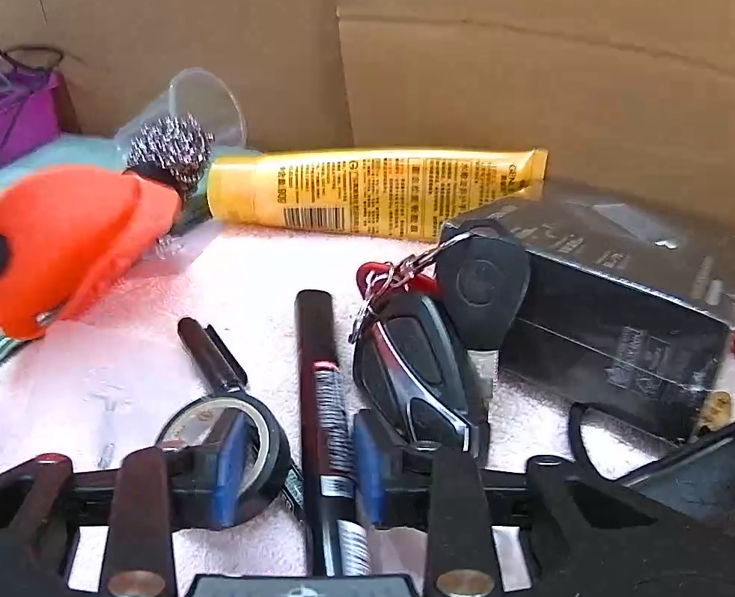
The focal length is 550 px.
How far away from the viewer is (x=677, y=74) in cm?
18.3

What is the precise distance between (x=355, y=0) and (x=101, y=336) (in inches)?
7.85

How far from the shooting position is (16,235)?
172 mm

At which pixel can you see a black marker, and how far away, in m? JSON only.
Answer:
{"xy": [323, 402], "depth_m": 0.151}

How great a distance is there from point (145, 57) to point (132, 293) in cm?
22.5

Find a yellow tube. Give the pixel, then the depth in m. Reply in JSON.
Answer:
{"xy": [362, 189], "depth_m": 0.252}

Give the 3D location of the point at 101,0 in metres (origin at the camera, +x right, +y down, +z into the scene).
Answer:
(-0.200, -0.233, 0.350)

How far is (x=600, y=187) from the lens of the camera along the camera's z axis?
0.232 meters

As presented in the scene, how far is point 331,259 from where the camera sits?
0.248 metres

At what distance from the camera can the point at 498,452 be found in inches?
6.45

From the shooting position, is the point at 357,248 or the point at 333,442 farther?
the point at 357,248

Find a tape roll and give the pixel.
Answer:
(212, 410)

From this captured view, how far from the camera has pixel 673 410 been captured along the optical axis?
0.479ft

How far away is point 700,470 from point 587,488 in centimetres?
8.3

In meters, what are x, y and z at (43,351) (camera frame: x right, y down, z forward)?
(-0.138, 0.024, 0.209)

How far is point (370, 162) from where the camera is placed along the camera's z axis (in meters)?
0.246

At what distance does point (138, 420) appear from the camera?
0.178 meters

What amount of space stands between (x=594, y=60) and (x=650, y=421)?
142 millimetres

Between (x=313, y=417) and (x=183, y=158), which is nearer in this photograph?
(x=313, y=417)

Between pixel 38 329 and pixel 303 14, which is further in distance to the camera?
pixel 303 14

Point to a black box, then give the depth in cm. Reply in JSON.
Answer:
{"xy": [624, 313], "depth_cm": 14.9}
